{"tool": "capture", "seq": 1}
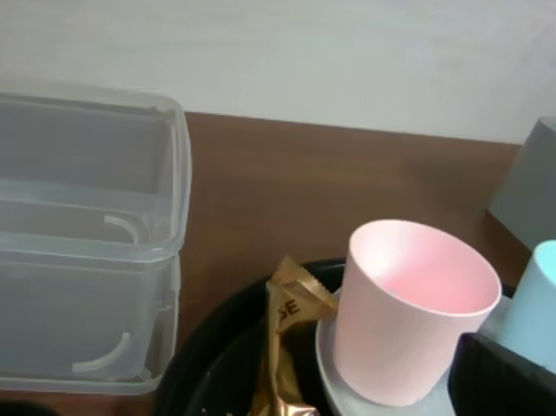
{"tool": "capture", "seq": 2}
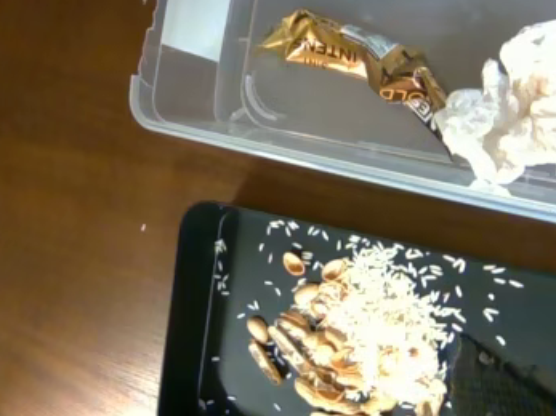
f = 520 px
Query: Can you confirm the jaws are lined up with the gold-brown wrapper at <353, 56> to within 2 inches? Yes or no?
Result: no
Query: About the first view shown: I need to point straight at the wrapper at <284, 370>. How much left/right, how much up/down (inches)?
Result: 1.8 inches to the right and 5.6 inches down in the end effector's frame.
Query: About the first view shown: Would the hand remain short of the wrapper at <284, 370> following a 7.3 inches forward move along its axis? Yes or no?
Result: no
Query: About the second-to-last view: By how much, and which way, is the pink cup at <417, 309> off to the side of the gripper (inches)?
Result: Best guess: 4.1 inches to the right.
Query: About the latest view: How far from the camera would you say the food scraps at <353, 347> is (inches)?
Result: Maybe 13.0 inches.
